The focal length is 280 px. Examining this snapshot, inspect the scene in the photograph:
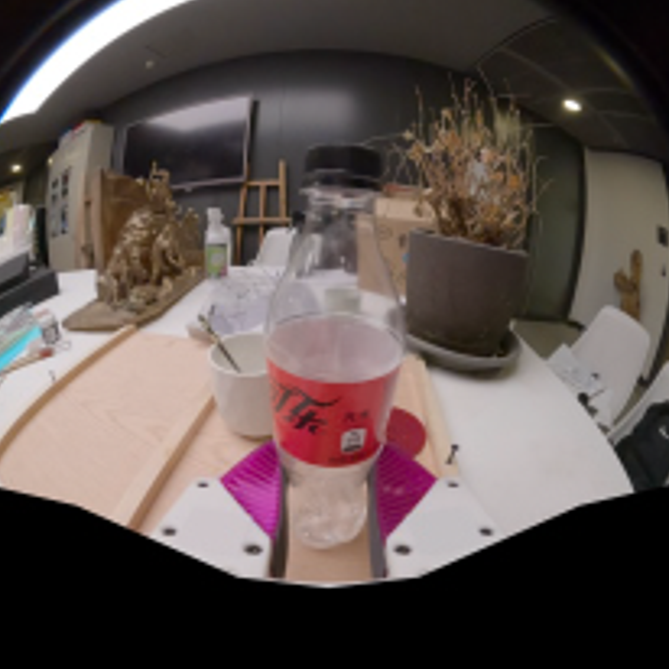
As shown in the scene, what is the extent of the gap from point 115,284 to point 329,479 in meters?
0.623

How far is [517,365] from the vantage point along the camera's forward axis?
1.475ft

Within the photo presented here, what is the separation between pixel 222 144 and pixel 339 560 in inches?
106.27

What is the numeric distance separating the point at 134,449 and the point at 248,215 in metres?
2.411

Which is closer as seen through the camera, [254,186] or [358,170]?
[358,170]

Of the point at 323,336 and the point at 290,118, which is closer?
the point at 323,336

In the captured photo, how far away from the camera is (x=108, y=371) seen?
0.339m

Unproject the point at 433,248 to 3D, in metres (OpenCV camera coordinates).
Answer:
(0.149, -0.129, 0.395)

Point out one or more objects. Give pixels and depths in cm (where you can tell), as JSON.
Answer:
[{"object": "white table", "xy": [534, 423], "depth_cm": 30.2}, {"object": "white cup", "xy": [245, 375], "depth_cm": 23.1}, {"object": "clear plastic bottle", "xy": [332, 384]}, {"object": "potted dried plant", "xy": [469, 245], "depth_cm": 35.5}]

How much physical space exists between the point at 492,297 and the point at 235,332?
0.435m

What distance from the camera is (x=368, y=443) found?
0.104 m

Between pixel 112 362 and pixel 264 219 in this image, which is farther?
pixel 264 219

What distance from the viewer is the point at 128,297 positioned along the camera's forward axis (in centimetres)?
48.8

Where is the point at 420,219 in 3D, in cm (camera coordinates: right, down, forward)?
(22.9, -30.4, 68.4)

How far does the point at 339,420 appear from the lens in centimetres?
9.3

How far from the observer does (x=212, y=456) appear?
24.5 centimetres

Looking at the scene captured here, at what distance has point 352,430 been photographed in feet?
0.316

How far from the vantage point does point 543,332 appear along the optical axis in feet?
8.976
